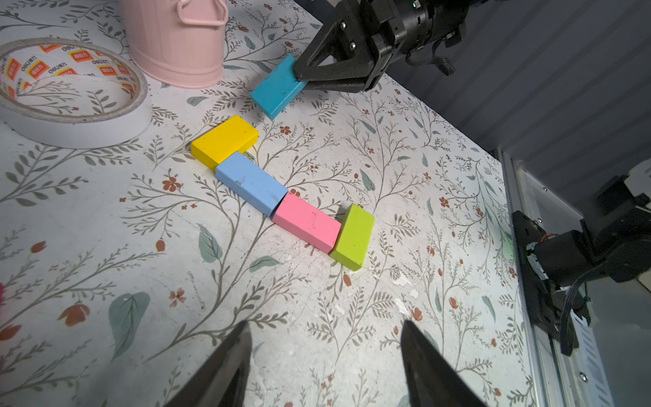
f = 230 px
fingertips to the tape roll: 10.8 inches
